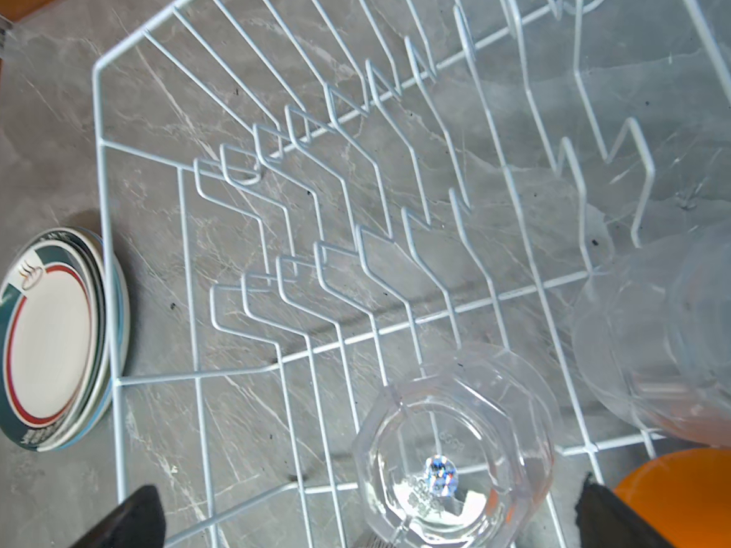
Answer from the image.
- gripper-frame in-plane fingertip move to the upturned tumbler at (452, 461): 3.1 cm right and 3.7 cm down.
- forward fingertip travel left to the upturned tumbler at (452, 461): 4.1 cm.
